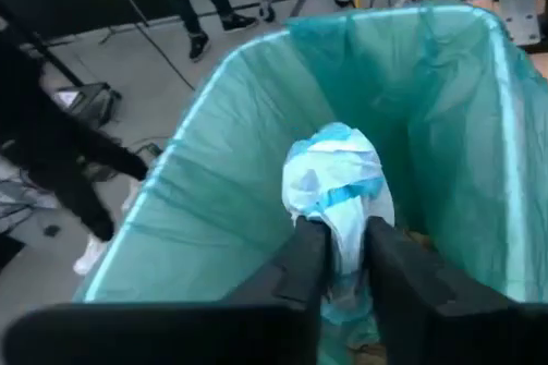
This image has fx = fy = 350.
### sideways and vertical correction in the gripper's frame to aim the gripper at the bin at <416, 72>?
5.2cm right; 3.8cm up.

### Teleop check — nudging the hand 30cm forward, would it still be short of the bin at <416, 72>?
Nope.

